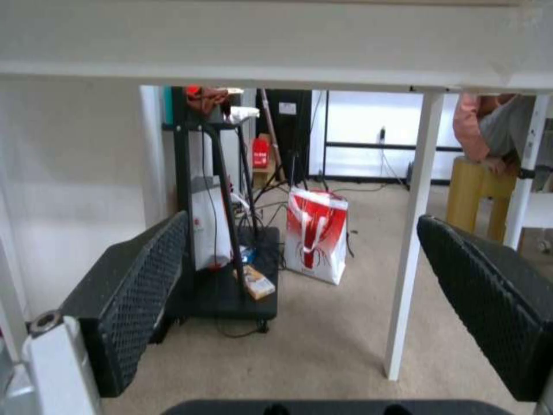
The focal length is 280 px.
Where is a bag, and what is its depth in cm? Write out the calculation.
Position in the image: (315, 244)
Edge pixels: (286, 234), (346, 238)
Size in pixels = sqrt((346 - 286)**2 + (238 - 234)**2) = 60 px
Actual size ~ 28.6 cm
Distance = focal length * actual size / size in pixels = 280 * 28.6 / 60 = 133.5 cm
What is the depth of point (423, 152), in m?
0.721
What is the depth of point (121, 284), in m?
0.072
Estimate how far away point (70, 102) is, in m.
0.799
